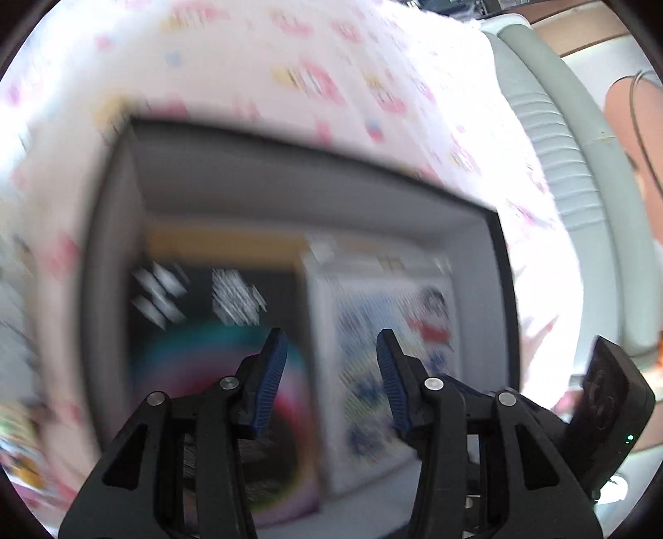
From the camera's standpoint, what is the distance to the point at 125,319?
0.114 metres

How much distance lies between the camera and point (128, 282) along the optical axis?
0.390ft

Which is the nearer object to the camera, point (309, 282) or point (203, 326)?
point (203, 326)

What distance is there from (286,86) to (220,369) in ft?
1.011

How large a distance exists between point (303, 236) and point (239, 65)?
0.237 meters

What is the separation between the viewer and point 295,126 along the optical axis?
9.69 inches

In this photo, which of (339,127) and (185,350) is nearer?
(185,350)

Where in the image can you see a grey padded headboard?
(551, 137)

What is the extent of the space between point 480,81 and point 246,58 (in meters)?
0.840

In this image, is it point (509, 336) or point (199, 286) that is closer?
point (199, 286)

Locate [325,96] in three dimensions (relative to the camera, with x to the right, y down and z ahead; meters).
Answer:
(-0.006, -0.233, 0.285)

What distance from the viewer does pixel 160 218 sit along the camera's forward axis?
14.7cm

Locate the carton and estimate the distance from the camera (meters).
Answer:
[216, 332], 0.144 meters

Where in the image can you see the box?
[17, 435]

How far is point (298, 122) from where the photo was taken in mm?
250

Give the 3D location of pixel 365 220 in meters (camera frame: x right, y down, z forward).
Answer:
(0.030, -0.041, 0.207)

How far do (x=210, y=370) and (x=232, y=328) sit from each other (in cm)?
3.0

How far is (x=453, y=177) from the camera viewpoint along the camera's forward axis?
39.8 centimetres

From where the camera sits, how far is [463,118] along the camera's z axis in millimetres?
458

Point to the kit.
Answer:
[385,332]

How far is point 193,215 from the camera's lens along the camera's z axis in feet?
0.512
